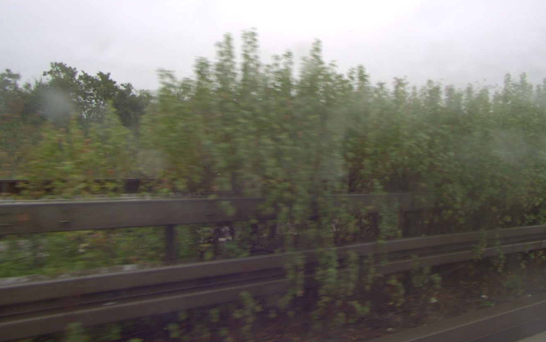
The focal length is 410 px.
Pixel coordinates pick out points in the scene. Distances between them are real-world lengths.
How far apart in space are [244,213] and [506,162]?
11.5 feet

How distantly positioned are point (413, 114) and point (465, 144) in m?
0.61

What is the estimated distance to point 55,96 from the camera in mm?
25234

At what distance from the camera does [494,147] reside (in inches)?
172

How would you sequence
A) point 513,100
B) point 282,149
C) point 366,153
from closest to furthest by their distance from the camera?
point 282,149
point 366,153
point 513,100

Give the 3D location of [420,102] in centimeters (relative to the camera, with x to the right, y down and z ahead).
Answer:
(167, -74, 469)

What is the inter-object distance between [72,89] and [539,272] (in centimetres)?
2795

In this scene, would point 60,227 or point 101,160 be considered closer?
point 60,227

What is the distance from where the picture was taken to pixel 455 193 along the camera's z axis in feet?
13.4

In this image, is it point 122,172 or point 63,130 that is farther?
point 122,172

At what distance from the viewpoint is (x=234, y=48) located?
3209mm

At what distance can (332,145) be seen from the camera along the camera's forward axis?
3231mm

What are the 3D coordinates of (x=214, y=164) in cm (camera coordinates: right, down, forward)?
(-48, -5, 328)

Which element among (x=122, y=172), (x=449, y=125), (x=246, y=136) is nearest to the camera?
(x=246, y=136)

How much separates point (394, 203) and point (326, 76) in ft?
4.25

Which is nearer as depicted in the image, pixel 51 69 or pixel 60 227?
pixel 60 227

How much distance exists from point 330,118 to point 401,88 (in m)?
1.71

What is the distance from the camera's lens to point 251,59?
3171 millimetres

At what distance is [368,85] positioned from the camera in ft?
12.8

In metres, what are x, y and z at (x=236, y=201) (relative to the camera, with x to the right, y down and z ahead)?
(-0.28, 0.22, 3.02)

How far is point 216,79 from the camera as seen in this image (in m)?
3.00

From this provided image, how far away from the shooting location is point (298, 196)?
10.2 feet

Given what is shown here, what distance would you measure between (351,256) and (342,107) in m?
1.20
